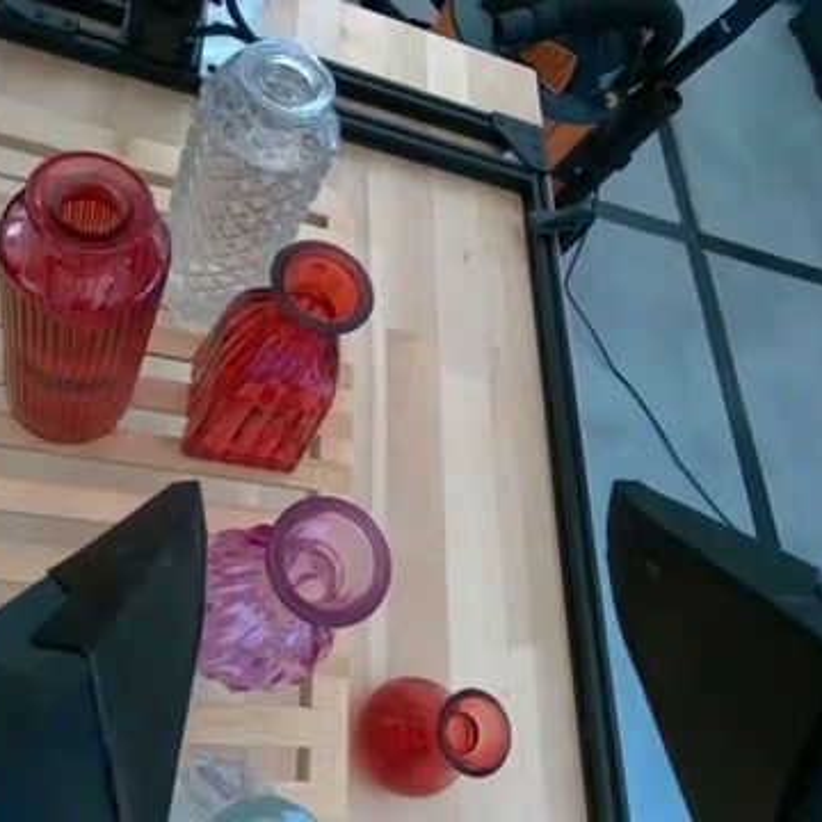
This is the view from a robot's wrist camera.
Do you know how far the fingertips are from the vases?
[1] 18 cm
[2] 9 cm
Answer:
[1] 18 cm
